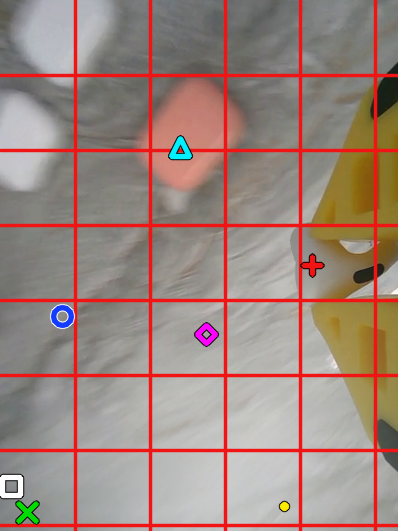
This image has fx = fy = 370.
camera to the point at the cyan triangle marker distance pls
The depth is 21.0 cm.

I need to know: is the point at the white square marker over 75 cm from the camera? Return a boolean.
false

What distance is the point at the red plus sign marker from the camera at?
Roughly 9.3 cm from the viewpoint.

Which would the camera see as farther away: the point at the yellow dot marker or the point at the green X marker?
The point at the green X marker, it's more distant.

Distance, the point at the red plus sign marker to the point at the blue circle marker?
Around 25.1 cm, point to point.

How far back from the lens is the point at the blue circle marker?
Estimated at 29.8 cm.

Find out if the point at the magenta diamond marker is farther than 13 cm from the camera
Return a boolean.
true

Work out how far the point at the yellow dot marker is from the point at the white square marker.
About 30.0 cm, straight-line.

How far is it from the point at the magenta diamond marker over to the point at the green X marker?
Around 34.1 cm.

